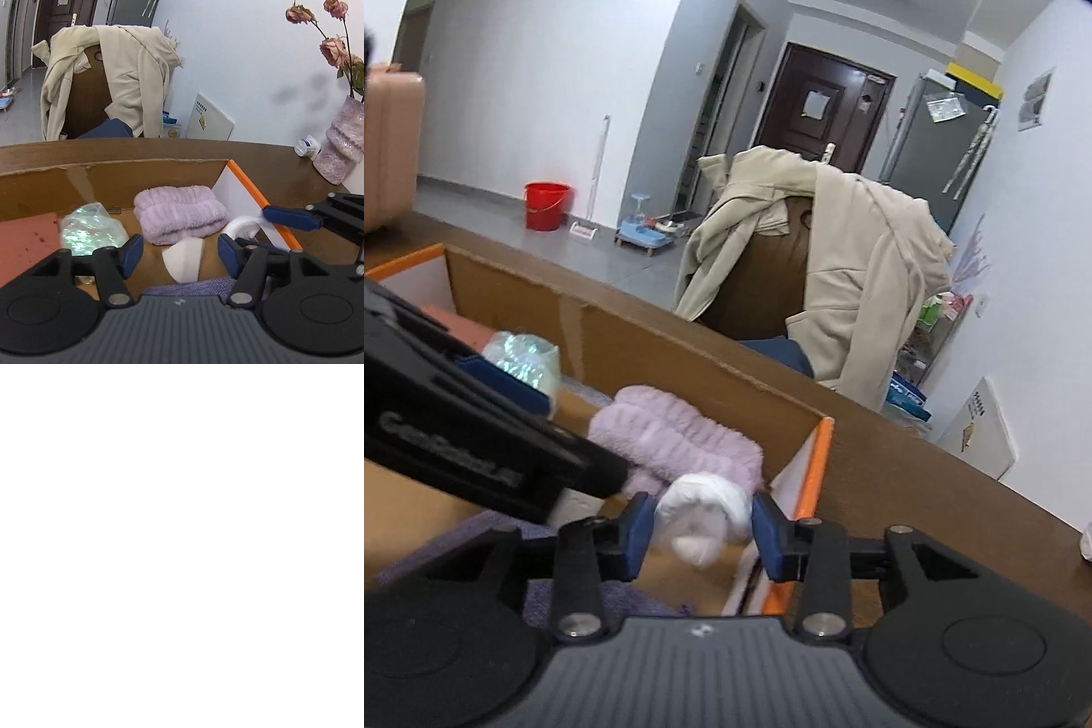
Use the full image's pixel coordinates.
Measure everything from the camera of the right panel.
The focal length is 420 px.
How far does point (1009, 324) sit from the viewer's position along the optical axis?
3.531 feet

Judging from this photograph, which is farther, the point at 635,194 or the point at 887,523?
the point at 635,194

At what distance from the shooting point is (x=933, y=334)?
1627 millimetres

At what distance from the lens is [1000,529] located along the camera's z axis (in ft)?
1.001

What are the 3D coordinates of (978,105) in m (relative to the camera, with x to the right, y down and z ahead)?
(1.578, -1.665, 1.881)

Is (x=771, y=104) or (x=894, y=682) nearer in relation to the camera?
(x=894, y=682)

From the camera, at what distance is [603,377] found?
10.76 inches

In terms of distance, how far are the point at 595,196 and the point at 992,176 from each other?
2424mm

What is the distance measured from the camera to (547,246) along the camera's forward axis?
7.588 feet

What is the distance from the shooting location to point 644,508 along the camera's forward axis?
11.8 centimetres

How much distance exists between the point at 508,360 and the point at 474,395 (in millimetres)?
140

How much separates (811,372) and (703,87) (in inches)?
112.43

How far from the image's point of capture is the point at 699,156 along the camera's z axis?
3337 mm

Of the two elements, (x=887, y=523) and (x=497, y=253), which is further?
(x=497, y=253)

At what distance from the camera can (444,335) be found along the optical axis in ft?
0.492

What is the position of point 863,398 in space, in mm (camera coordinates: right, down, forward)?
(286, 68, 842)

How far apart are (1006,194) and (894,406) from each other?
1127mm

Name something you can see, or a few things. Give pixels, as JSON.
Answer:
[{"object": "white roll", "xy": [703, 516]}]
